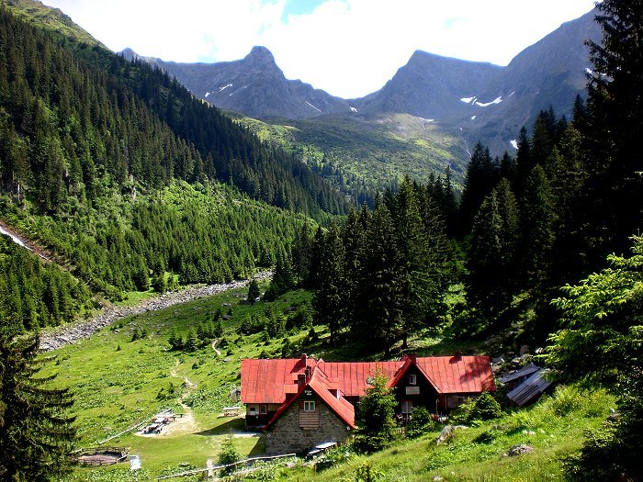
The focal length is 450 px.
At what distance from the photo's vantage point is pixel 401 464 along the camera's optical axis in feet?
60.6

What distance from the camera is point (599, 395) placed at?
16953 millimetres

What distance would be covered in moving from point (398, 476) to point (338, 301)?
39.8m

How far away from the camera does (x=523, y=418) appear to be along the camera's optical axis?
18.5 metres

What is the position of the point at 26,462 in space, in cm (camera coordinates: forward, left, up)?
(2327, 1541, -1155)

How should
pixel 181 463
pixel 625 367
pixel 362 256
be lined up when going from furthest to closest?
pixel 362 256, pixel 181 463, pixel 625 367

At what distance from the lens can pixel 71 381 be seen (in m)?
59.7

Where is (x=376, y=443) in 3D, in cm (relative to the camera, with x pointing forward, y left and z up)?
(2500, -307, -1139)

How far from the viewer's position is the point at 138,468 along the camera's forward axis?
30375mm

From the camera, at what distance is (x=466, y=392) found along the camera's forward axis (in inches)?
1368

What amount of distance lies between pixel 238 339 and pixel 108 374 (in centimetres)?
1894

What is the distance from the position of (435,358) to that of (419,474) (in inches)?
856

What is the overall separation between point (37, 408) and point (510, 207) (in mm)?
47886

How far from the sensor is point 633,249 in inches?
396

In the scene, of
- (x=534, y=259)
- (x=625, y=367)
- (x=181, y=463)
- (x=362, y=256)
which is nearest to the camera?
(x=625, y=367)

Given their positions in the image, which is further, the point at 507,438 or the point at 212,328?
the point at 212,328

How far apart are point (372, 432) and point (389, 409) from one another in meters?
1.71

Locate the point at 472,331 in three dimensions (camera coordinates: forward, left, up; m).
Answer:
(47.12, -15.98, -9.61)

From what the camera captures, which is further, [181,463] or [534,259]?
[534,259]

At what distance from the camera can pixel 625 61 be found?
1952cm

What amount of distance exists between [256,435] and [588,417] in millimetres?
26531

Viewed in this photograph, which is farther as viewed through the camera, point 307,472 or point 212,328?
point 212,328

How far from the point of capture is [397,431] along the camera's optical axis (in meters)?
26.9
